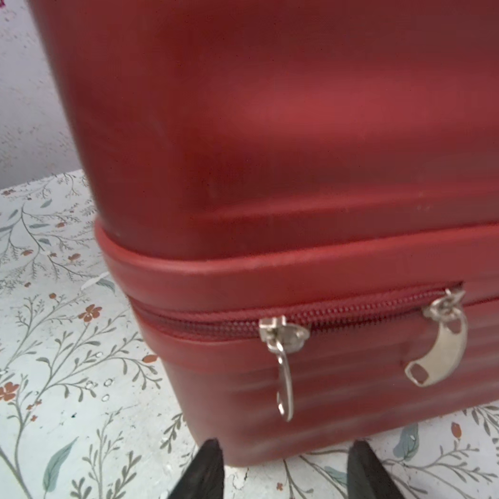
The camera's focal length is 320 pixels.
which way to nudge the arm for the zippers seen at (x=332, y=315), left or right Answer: right
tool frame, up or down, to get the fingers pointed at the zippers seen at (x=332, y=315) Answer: up
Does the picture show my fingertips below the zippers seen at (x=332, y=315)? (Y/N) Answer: Y
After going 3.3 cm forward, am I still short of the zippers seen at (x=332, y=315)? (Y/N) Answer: N
